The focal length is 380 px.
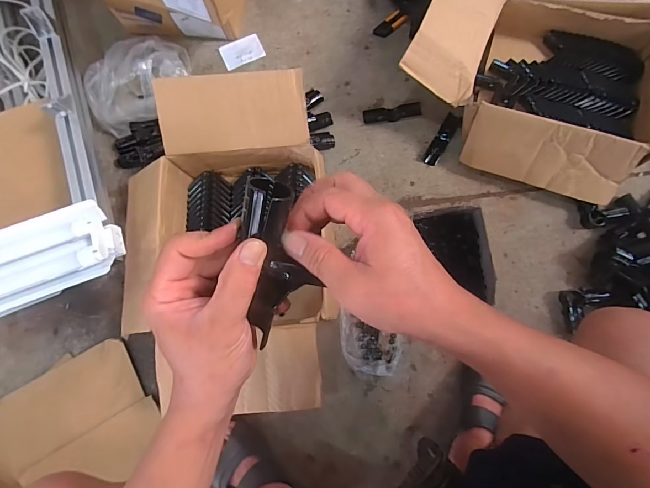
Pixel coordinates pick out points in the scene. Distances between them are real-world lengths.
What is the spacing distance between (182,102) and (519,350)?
65.8cm

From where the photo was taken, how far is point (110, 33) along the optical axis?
0.95 m

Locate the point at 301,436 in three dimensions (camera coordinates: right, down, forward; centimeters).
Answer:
(-4.0, 34.7, 72.5)

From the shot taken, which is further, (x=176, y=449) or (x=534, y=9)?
(x=534, y=9)

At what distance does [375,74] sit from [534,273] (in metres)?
0.55

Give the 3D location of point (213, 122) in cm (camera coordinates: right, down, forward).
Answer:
(-20.1, -22.3, 69.2)

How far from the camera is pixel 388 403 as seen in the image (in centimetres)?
71.9

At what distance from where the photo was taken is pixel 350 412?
72.6cm

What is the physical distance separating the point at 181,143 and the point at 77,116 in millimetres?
210

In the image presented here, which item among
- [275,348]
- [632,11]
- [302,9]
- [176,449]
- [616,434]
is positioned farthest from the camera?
[302,9]

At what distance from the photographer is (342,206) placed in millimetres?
269

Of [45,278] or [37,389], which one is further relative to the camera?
[37,389]

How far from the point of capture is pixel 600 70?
2.401 ft

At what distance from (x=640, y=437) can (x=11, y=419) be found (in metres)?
0.96

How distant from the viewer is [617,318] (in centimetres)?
34.2

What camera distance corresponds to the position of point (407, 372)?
72.0cm

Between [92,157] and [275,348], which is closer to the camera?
[275,348]

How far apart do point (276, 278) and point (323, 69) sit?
0.71m

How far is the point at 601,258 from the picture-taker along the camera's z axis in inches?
26.60

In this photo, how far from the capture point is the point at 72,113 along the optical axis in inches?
28.32

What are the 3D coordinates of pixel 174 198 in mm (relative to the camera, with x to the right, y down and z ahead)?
(-287, -92, 749)

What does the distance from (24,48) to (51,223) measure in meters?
0.58

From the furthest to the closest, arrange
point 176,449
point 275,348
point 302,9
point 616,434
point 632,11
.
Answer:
point 302,9 > point 632,11 > point 275,348 > point 176,449 > point 616,434
